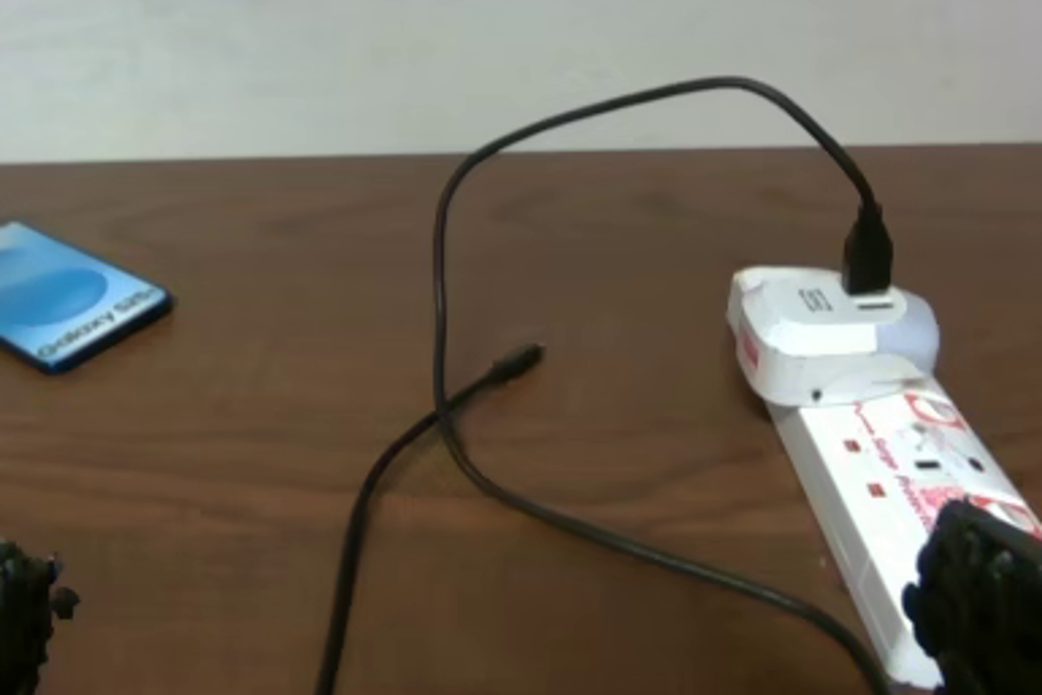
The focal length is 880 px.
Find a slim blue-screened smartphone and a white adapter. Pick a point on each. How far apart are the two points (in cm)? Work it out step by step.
Slim blue-screened smartphone: at (47, 301), depth ≈ 44.2 cm
White adapter: at (834, 350), depth ≈ 32.6 cm
Difference in the image plane ≈ 34.7 cm
Depth difference = 44.2 - 32.6 = 11.6 cm
Distance = sqrt(difference in the image plane^2 + depth difference^2) = sqrt(34.7^2 + 11.6^2) = 36.6 cm
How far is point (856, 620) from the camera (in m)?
0.280
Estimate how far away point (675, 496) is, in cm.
33.0
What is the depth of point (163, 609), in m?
0.297
